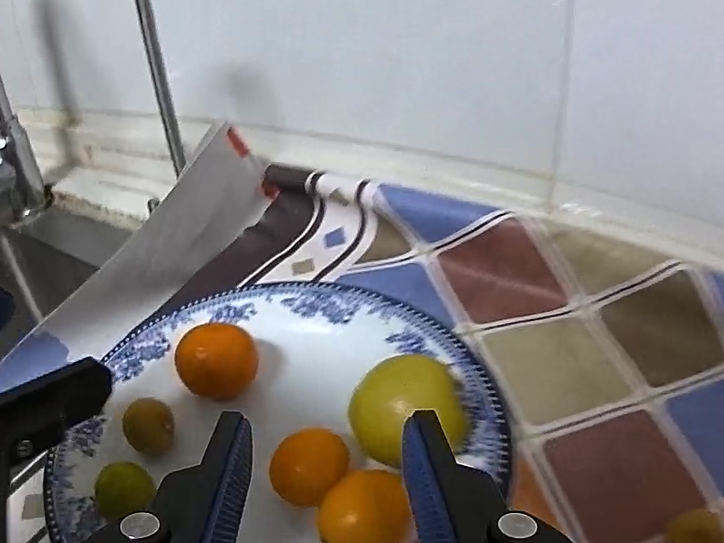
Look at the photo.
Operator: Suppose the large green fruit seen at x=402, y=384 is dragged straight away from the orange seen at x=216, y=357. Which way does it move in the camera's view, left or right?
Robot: Right
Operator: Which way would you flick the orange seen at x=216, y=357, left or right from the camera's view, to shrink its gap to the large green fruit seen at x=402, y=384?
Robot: Right
